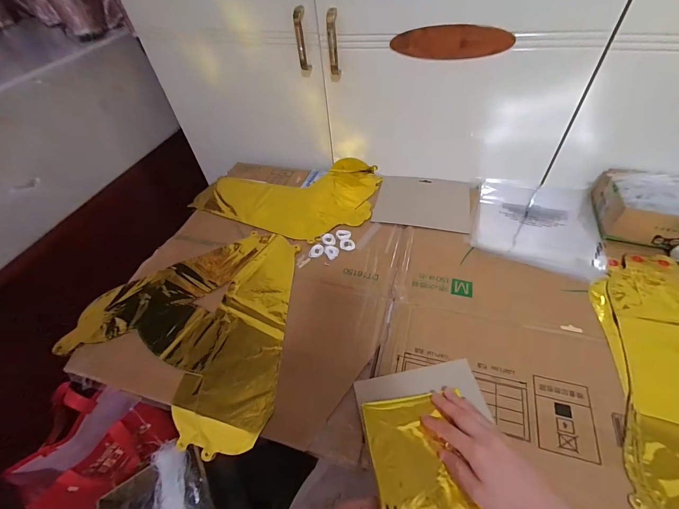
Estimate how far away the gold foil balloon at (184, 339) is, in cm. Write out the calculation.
Edges: (297, 247), (172, 419)
Actual size ≈ 35.1 cm
Apparent size = √((297 - 172)² + (419 - 247)²) = 213 px
Focal length ≈ 320 px
Depth = focal length × actual size / apparent size = 320 × 35.1 / 213 = 52.7 cm
